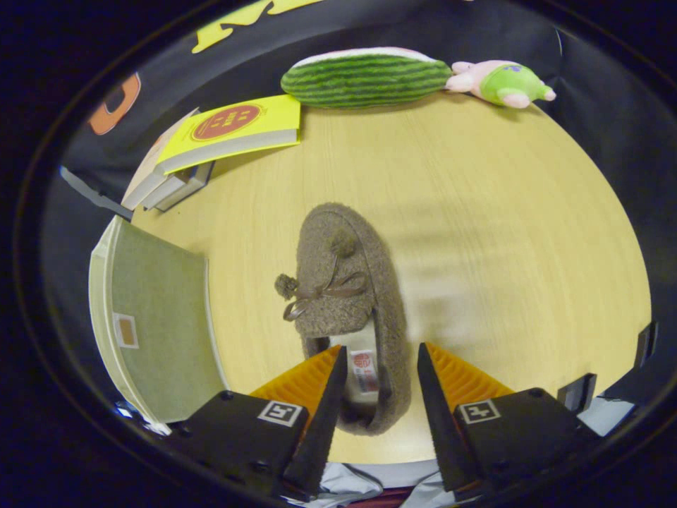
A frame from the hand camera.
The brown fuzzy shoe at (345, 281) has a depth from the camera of 0.170 metres.
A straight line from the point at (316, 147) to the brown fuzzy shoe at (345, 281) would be 0.298 metres long.
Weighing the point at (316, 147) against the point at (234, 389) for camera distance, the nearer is the point at (234, 389).
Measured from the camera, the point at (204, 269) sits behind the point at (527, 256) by 0.122 metres.
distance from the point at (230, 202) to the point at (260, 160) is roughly 0.106 metres
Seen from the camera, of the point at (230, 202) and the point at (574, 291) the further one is the point at (230, 202).
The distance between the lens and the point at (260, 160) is 0.384 metres.
